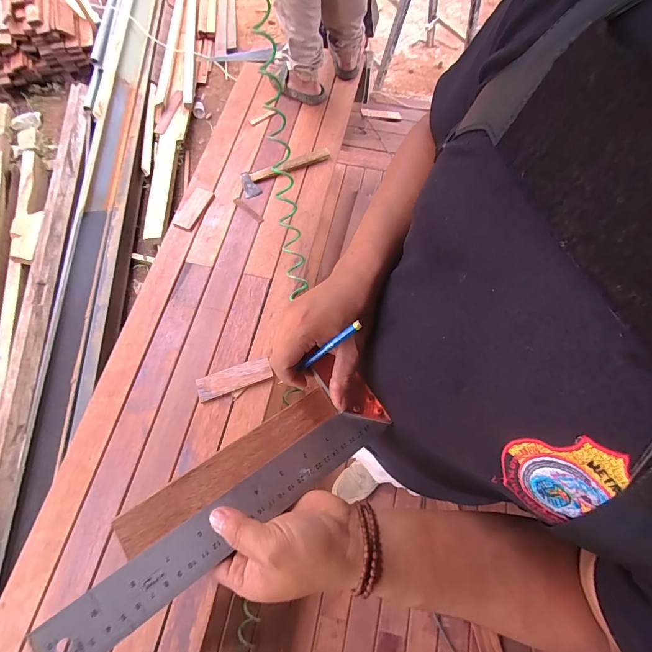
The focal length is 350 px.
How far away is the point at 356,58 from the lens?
4.538 feet

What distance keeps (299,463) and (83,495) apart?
826mm

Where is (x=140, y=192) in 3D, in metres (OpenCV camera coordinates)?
(-1.330, -0.956, 2.478)

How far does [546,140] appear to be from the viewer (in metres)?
0.175

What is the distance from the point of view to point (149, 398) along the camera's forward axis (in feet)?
3.032

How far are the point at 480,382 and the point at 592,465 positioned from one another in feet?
0.204

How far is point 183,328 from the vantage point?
0.981m

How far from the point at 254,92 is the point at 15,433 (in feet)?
7.004

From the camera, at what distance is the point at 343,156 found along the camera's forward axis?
1.791 m

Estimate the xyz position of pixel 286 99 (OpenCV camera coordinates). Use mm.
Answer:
(-152, -874, 1333)

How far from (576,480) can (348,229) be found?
5.071 ft

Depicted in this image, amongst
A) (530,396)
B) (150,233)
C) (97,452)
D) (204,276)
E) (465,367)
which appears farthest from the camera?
(150,233)

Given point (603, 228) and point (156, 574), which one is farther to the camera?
point (156, 574)

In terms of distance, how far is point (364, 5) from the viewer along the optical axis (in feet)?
4.019

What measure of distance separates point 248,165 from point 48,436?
6.404 ft

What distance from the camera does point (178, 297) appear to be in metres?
1.022

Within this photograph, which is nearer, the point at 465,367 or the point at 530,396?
the point at 530,396

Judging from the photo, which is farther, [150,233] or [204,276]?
[150,233]

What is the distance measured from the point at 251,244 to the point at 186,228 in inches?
8.88

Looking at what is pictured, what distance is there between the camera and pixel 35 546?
0.822m

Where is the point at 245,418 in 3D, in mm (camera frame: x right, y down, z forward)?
(-209, 241, 897)

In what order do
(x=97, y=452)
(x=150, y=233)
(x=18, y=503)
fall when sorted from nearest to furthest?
(x=97, y=452) < (x=18, y=503) < (x=150, y=233)

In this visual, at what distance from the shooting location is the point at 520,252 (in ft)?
0.618
